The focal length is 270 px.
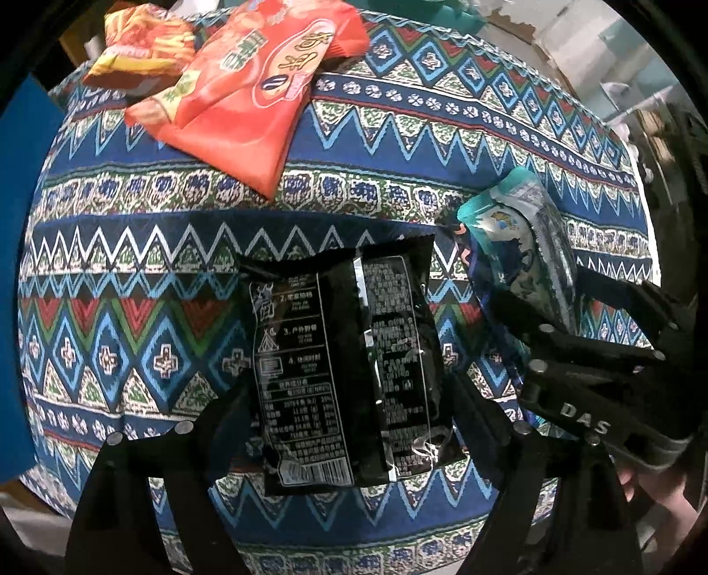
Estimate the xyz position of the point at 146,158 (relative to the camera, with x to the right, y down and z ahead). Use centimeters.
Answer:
(-10.9, -7.4, 9.8)

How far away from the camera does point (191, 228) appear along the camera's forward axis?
0.105 metres

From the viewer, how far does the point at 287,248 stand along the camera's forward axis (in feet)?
0.382

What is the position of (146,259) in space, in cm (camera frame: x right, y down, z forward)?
(-9.5, -1.8, 9.8)

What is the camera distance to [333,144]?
4.88 inches

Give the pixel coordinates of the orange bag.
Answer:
(257, 89)

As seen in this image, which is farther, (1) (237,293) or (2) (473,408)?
(1) (237,293)

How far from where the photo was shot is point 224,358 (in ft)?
0.348

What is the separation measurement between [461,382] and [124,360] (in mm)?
151

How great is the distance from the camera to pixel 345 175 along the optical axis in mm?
124

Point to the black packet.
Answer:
[345,367]

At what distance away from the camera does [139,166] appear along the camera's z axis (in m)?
0.097

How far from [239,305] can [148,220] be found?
0.210ft

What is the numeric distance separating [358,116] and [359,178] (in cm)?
4.2

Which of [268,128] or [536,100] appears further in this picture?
[536,100]

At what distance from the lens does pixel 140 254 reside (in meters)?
0.097

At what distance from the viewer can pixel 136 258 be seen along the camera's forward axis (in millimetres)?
96

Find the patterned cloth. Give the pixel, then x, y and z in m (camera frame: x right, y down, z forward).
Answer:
[133, 283], at (-0.102, -0.007, 0.096)

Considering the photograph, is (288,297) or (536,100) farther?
(536,100)

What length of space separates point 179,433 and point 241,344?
0.050 m
